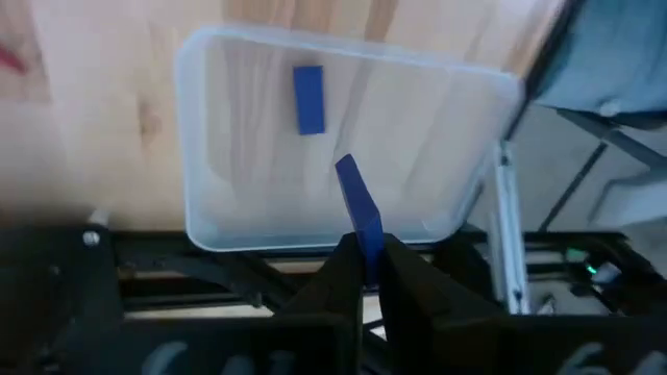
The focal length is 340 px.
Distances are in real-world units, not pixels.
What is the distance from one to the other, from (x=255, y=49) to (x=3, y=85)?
13.3 centimetres

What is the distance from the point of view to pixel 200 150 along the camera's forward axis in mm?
224

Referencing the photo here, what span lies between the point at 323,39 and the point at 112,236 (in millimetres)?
196

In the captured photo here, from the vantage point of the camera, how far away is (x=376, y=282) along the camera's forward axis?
92 mm

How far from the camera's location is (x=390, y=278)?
8.2 centimetres

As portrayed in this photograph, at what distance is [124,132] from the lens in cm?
20.6

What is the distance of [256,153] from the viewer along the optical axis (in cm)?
23.6

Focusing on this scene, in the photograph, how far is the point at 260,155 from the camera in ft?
0.78

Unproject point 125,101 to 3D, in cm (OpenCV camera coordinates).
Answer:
(-12.4, -5.2, 19.6)

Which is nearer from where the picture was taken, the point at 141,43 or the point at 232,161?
the point at 141,43

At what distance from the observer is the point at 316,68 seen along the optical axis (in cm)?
20.9

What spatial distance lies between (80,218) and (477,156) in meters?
0.31

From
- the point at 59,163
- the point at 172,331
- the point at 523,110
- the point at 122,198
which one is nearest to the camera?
the point at 172,331

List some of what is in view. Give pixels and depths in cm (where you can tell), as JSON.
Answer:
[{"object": "blue eraser", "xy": [357, 203], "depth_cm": 9.9}, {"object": "clear bin", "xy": [208, 135]}]

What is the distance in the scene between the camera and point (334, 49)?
207 millimetres

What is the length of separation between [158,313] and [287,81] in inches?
8.14

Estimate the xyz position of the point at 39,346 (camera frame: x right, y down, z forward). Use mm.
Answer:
(-187, 98, 210)

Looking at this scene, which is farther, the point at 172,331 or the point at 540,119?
the point at 540,119
